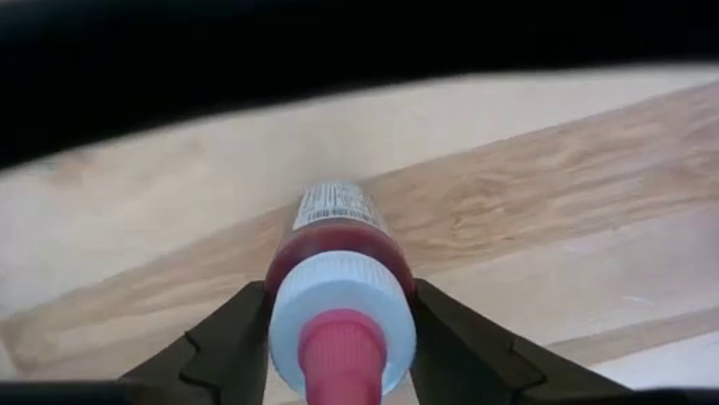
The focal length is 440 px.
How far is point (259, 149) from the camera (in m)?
0.181
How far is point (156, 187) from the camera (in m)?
0.191
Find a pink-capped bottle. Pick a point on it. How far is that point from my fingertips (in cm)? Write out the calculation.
Where the fingertips would meet: pixel (341, 303), depth ≈ 11.0 cm
Pink-capped bottle: pixel (339, 281), depth ≈ 8.0 cm
Forward = object depth - fingertip depth = 8.0 - 11.0 = -3.0 cm
Right of the fingertips ≈ -0.3 cm
Down from the fingertips ≈ -0.9 cm
Total distance = √(forward² + right² + down²) = √((-3.0)² + (-0.3)² + (-0.9)²) = 3.1 cm
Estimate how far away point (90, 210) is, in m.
0.198
